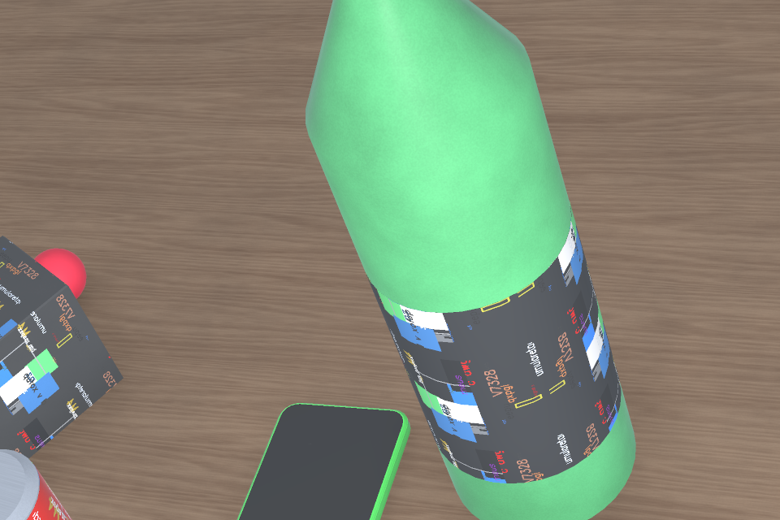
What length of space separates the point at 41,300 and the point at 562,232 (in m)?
0.308

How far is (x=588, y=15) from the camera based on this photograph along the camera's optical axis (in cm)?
102.5

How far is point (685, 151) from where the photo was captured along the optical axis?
92.5cm

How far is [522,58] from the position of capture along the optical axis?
2.104 ft

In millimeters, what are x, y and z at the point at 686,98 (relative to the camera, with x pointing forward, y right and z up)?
(952, 164, 89)

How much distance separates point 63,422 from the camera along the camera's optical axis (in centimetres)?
90.6

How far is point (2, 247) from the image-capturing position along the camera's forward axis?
0.904 m

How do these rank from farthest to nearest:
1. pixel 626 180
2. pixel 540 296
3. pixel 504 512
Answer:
pixel 626 180 > pixel 504 512 > pixel 540 296

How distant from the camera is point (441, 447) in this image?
0.771 m

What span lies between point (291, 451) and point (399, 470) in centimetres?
5.5

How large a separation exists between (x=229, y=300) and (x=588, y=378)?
27.3 centimetres

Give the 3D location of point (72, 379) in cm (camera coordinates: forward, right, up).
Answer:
(89.8, -16.5, -6.2)

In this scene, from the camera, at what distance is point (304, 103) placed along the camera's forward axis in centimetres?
104.0

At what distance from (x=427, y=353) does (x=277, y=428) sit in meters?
0.176

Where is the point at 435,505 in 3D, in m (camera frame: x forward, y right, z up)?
(0.809, 0.022, -0.115)

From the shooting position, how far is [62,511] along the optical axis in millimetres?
727

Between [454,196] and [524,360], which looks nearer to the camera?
[454,196]

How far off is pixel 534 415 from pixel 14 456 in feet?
0.712

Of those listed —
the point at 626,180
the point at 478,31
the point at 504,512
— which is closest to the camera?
the point at 478,31

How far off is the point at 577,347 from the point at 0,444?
1.078 ft

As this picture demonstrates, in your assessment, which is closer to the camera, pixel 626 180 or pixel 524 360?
pixel 524 360

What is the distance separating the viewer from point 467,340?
2.255 ft

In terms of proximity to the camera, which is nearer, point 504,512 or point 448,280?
point 448,280
